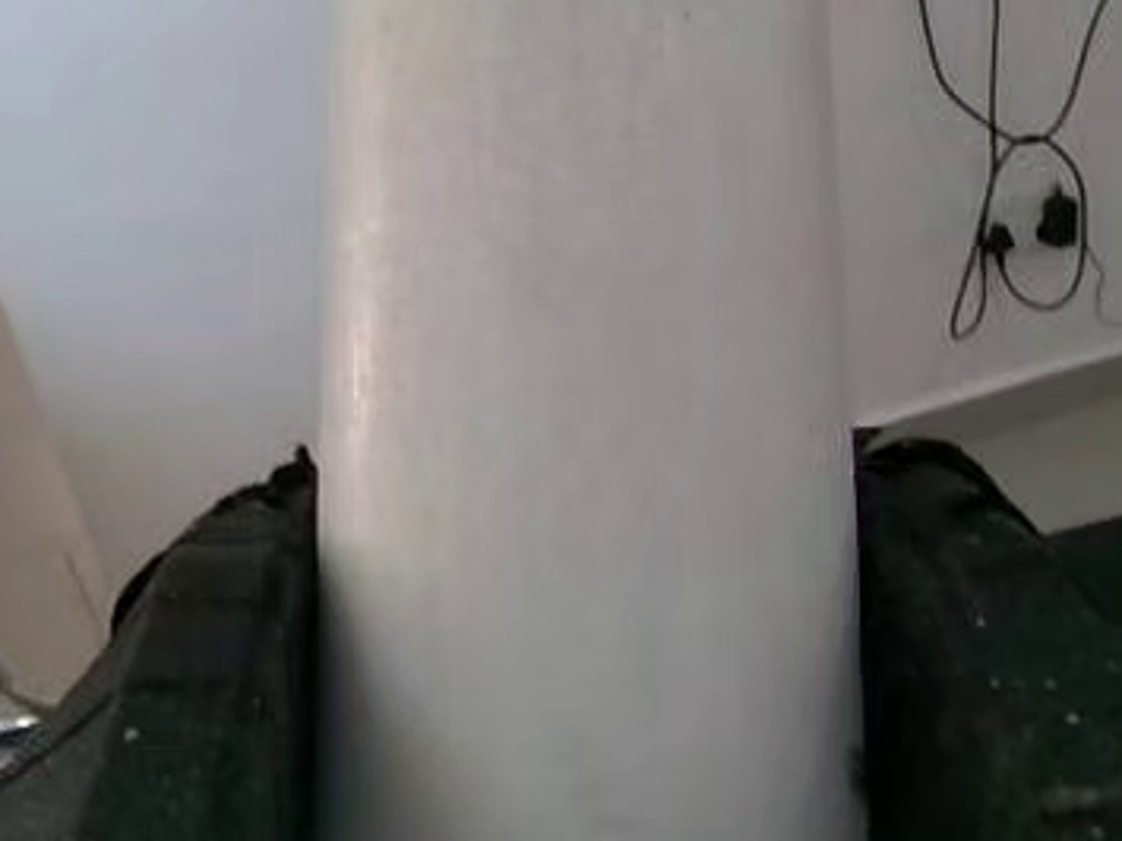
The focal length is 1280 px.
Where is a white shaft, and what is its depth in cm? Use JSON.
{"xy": [592, 829], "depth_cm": 7.2}
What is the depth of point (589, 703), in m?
0.073
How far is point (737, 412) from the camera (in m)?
0.075
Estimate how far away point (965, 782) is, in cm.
6.5
